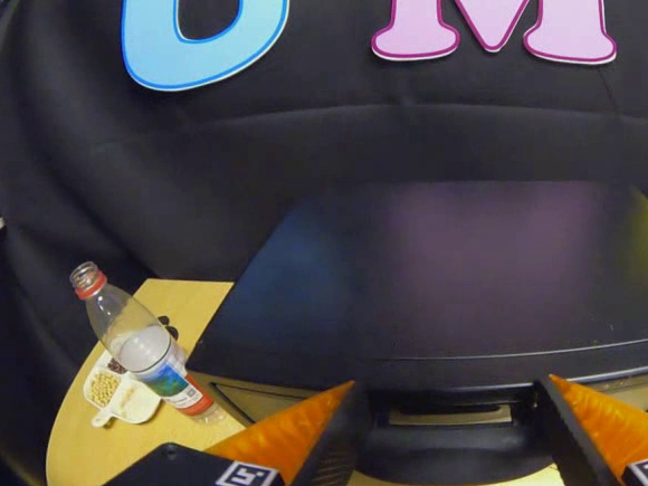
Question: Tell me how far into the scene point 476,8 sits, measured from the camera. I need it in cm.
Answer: Approximately 33.6 centimeters

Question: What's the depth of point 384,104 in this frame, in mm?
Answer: Approximately 451 millimeters

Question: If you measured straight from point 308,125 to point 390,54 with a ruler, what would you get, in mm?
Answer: Approximately 161 millimeters

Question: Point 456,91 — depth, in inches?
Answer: Approximately 16.4 inches

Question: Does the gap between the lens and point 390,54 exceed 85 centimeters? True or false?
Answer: False

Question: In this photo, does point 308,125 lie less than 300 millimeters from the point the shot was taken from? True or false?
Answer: False

